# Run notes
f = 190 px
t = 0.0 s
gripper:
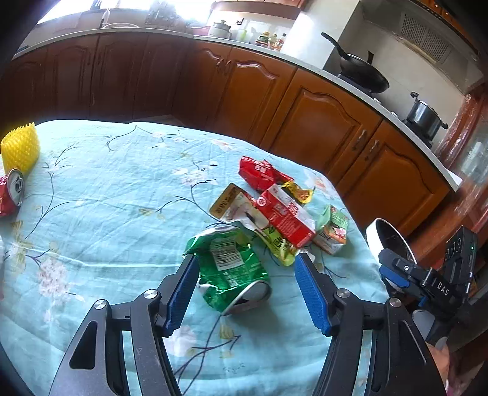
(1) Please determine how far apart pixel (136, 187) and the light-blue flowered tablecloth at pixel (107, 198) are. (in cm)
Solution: 4.9
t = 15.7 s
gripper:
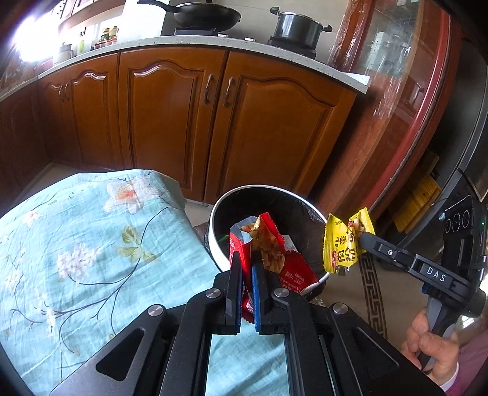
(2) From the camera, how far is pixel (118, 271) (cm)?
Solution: 18.4
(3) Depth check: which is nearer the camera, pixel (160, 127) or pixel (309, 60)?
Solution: pixel (309, 60)
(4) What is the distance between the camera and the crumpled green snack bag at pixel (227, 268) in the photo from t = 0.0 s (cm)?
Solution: 18.2
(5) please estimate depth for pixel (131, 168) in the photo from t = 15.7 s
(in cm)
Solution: 74.0
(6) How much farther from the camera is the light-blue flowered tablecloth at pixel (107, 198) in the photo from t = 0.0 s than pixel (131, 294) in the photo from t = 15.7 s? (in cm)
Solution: 4.0
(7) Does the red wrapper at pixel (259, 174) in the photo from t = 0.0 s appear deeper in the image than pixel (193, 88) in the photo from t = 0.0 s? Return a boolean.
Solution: False
